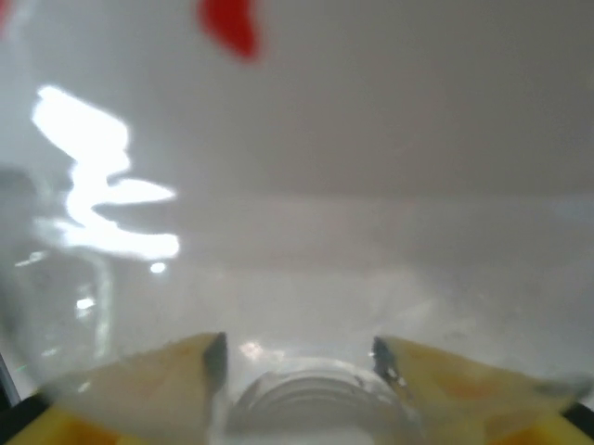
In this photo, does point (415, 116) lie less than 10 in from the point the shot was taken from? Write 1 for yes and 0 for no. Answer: 1
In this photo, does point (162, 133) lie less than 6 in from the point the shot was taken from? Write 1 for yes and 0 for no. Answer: 0
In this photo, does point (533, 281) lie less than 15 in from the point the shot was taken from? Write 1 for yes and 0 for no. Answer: 1
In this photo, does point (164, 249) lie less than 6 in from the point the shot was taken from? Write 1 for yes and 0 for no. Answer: 0
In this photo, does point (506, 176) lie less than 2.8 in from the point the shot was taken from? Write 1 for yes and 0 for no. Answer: 0
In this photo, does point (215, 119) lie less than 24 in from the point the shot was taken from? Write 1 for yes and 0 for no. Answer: 1
